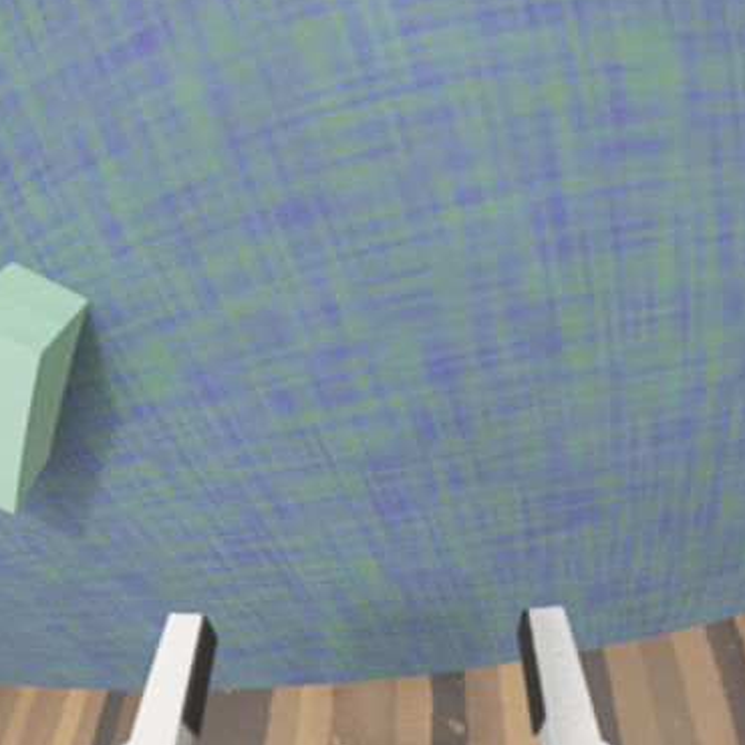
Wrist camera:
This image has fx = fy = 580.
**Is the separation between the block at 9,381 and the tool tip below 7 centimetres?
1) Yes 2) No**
2

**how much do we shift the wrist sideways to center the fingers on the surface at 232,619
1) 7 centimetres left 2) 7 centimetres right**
1

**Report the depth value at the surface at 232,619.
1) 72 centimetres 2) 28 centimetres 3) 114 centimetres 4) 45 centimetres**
2

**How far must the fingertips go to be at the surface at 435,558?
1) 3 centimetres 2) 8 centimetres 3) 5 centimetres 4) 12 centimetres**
4

